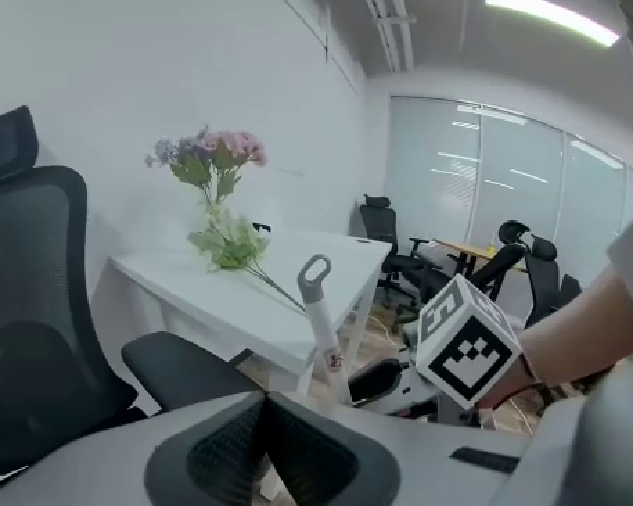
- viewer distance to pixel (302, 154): 1283 millimetres.
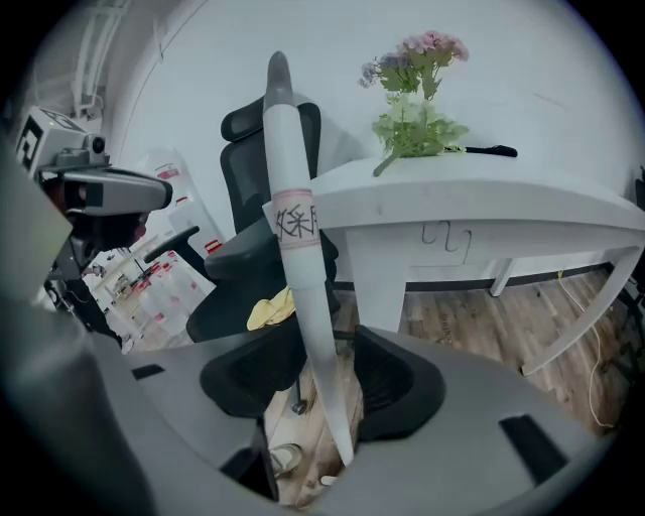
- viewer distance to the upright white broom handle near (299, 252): 75 millimetres.
